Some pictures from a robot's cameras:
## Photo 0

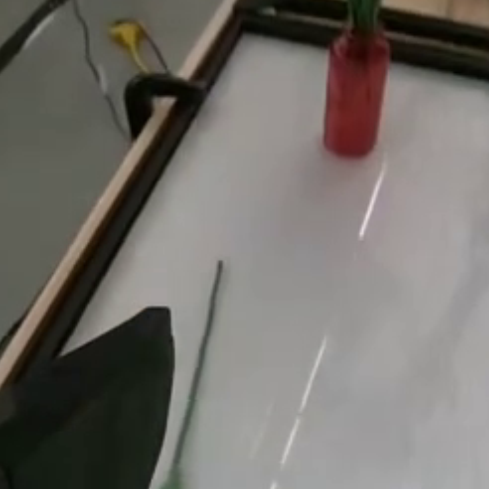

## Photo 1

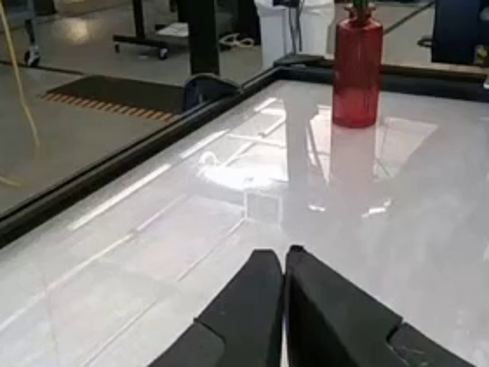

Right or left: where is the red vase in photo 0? right
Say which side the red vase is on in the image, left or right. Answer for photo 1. right
